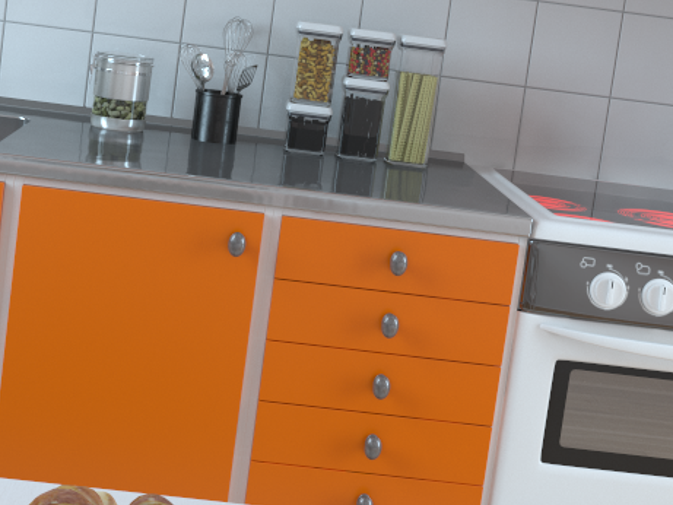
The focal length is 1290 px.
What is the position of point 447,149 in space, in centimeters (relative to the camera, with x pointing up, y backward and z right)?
(22, -280, 24)

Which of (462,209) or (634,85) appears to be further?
(634,85)

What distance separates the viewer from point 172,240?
83.5 inches

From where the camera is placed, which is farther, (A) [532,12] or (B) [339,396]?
(A) [532,12]

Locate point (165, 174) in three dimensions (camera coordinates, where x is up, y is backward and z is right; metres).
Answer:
(0.13, -2.10, -0.28)

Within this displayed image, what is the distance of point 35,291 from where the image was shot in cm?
212

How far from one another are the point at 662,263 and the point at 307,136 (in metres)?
0.75

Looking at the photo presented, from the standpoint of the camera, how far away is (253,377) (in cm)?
219

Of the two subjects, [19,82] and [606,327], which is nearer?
[606,327]

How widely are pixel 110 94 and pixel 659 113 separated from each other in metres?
1.19

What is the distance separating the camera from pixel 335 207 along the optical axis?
213 cm

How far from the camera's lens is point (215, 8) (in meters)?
2.70

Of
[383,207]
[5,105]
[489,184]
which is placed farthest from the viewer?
[5,105]

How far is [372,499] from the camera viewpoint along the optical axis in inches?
88.1

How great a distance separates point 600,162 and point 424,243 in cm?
83

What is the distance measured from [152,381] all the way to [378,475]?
1.36 ft

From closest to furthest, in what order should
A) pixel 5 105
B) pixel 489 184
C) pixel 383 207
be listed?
pixel 383 207 < pixel 489 184 < pixel 5 105

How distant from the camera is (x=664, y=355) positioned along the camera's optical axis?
2168 millimetres

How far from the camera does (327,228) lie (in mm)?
2137

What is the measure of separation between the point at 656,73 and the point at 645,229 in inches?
27.7

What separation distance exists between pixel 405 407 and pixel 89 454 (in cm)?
53

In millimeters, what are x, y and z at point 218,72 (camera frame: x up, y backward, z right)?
(384, -2732, -252)

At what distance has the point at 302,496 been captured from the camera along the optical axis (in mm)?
2228
